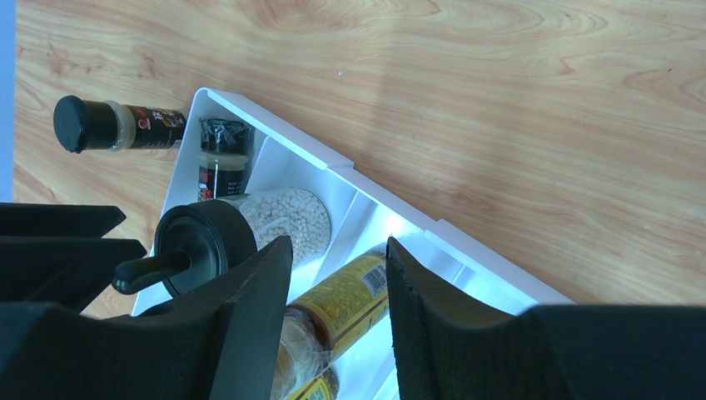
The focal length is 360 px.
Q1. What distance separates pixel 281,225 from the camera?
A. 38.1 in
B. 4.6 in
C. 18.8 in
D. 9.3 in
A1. D

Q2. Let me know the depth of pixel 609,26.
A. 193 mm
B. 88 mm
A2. A

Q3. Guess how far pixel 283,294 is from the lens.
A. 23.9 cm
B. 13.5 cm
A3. B

